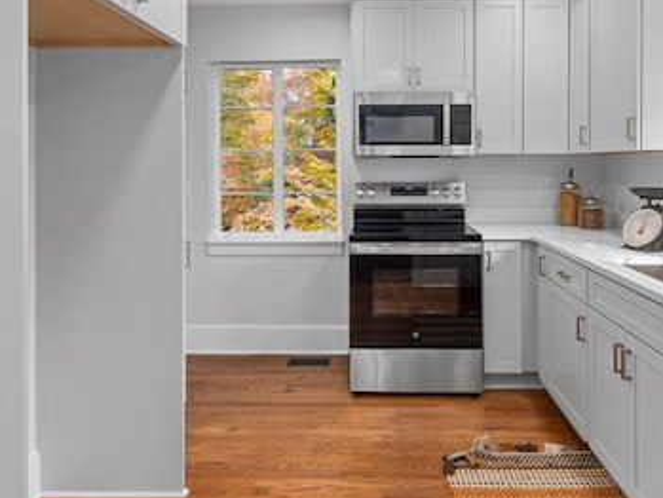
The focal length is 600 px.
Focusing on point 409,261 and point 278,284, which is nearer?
point 409,261

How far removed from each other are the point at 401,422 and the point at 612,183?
198 centimetres

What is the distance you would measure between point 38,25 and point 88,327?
1.10m

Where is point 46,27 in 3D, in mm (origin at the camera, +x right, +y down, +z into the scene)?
(-927, -726, 1957)

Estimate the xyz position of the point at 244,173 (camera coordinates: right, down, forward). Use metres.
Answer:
(-0.59, -0.52, 4.14)

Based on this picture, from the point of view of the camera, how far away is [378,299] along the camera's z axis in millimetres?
3379

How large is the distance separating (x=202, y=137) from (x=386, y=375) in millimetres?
1969

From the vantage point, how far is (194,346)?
4192 millimetres

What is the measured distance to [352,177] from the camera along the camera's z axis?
3989 millimetres

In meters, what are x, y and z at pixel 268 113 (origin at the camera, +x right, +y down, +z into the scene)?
(-0.42, -0.93, 4.07)

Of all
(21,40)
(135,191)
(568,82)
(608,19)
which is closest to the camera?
(21,40)

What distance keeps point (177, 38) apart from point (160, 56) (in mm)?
102

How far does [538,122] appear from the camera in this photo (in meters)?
3.58

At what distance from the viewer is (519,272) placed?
3.36 meters

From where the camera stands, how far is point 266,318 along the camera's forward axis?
4148mm

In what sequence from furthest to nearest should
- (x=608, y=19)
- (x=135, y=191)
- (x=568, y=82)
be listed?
1. (x=568, y=82)
2. (x=608, y=19)
3. (x=135, y=191)

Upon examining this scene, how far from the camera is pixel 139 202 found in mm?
2294

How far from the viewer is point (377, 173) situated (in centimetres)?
396

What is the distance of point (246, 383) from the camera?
3642mm

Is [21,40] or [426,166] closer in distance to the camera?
[21,40]

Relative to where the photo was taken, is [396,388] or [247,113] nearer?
[396,388]

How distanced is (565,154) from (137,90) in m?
2.71

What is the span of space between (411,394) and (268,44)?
2392 millimetres
